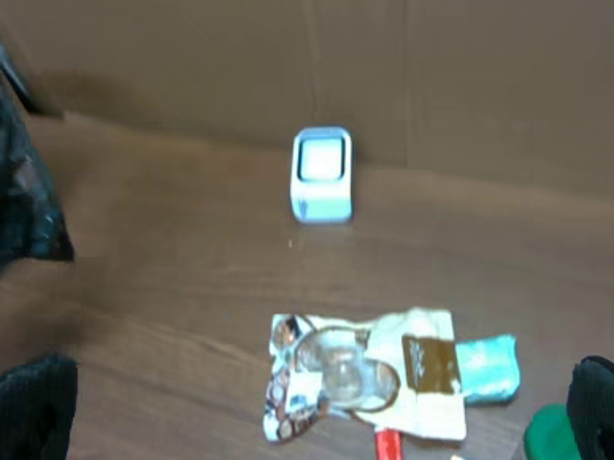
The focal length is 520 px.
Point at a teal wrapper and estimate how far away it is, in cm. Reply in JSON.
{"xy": [486, 357], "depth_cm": 58.4}
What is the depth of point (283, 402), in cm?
57.9
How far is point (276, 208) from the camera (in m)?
0.825
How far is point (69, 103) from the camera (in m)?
1.089
